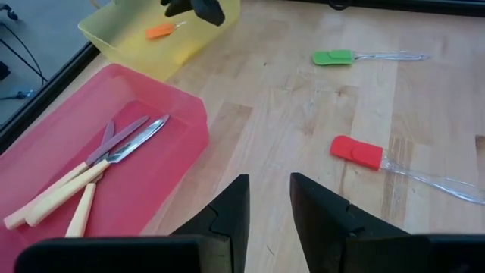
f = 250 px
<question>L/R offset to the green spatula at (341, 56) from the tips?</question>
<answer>right by 5.7 in</answer>
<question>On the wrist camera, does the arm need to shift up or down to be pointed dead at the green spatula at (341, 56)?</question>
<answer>up</answer>
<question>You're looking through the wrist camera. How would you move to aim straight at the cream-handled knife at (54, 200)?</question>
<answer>left by 9.7 in and down by 4.7 in</answer>
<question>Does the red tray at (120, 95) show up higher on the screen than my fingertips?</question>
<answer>yes</answer>
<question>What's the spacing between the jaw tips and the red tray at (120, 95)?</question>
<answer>approximately 14.0 in</answer>
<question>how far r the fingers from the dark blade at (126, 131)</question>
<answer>approximately 12.5 in</answer>
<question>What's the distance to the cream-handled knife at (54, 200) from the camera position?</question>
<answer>approximately 11.8 in</answer>
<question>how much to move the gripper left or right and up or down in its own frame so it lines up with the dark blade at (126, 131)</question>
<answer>left by 7.4 in and down by 2.3 in</answer>
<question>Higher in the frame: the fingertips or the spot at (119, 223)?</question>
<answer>the fingertips</answer>
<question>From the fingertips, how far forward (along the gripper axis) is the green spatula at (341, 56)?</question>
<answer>approximately 12.5 in</answer>
